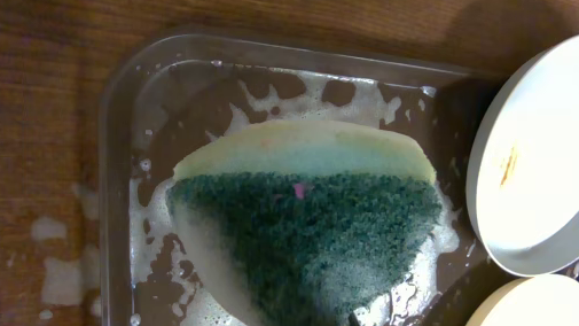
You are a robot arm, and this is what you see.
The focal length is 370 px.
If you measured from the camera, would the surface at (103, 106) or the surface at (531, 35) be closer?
The surface at (103, 106).

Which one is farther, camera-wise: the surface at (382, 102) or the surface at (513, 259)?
The surface at (513, 259).

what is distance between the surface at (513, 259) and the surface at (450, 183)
About 9.3 cm.

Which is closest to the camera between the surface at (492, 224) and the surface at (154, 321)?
The surface at (154, 321).

